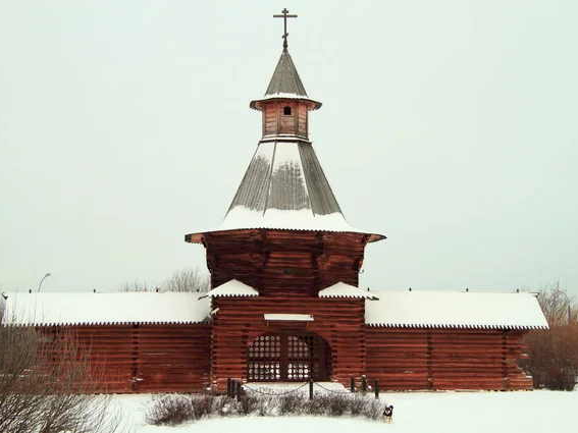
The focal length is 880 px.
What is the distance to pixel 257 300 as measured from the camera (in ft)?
92.0

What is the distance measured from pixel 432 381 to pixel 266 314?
659 cm

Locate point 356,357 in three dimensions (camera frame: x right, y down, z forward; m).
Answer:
(2.17, 4.55, 28.38)

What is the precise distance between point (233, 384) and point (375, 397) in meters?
4.14

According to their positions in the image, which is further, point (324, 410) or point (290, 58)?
point (290, 58)

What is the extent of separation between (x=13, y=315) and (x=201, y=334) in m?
12.8

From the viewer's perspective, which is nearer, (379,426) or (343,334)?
(379,426)

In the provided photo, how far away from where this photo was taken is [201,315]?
2935 cm

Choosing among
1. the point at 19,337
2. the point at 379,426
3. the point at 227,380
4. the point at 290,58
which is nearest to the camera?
the point at 19,337

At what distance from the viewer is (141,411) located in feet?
76.3

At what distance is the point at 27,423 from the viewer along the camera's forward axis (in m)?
15.0

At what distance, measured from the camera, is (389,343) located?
30.0 meters

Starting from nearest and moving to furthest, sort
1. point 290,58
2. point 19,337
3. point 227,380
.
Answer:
point 19,337 < point 227,380 < point 290,58

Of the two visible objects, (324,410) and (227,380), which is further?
(227,380)

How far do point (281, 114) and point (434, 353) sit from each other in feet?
32.8

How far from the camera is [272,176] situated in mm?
30060

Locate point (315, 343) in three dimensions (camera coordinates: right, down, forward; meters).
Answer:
(0.90, 4.33, 29.85)

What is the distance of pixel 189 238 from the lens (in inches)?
1215

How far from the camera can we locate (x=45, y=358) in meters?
15.5

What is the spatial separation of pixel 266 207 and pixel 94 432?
1348 centimetres

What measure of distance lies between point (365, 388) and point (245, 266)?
18.0 feet

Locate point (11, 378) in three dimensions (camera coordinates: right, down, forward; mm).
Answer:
(-4531, 2649, 14325)

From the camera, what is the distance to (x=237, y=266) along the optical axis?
2871 centimetres
